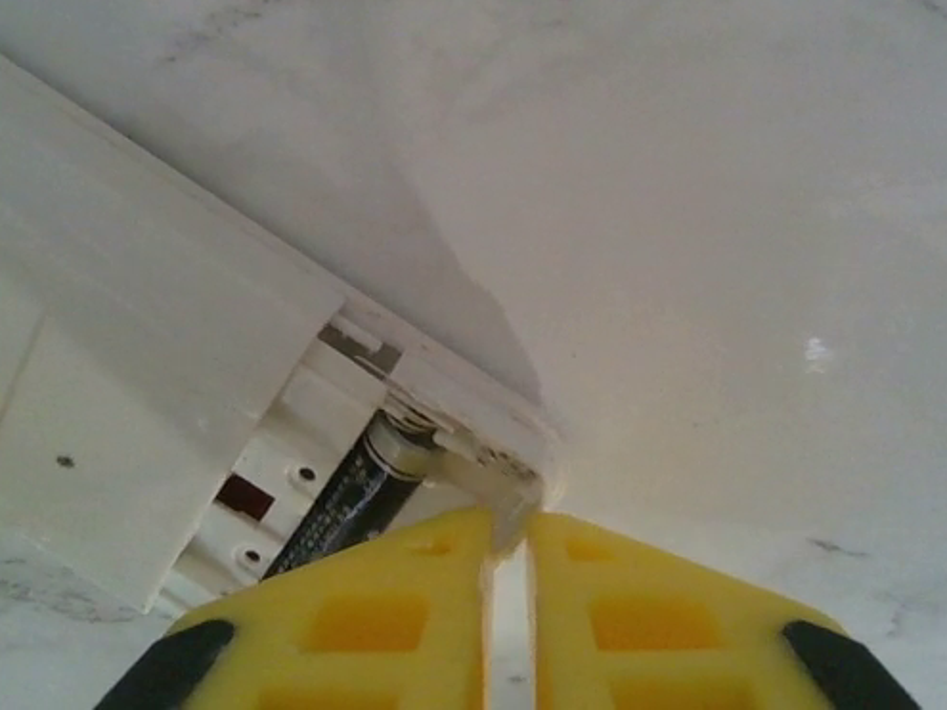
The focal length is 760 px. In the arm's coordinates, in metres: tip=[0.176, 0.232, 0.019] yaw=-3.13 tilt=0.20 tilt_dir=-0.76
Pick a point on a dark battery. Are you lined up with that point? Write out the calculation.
Dark battery: at (381, 471)
Spot straight below the gripper: (523, 495)
Error right in the picture ≈ -0.015 m
Error up in the picture ≈ 0.011 m
Picture right, in the arm's axes = (cos(yaw), sin(yaw)) = (cos(-3.13), sin(-3.13)) = (-1.000, -0.012)
Picture up, in the arm's axes = (-sin(yaw), cos(yaw)) = (0.012, -1.000)
Move = error right * picture right + error up * picture up = -0.015 * (-1.000, -0.012) + 0.011 * (0.012, -1.000) = (0.015, -0.011) m
Target = tip + move = (0.176, 0.232) + (0.015, -0.011) = (0.191, 0.221) m
Distance to move = sqrt(0.015^2 + (-0.011)^2) = 0.019 m
Lined up (within 0.02 m)? 0.019 < 0.02, so yes
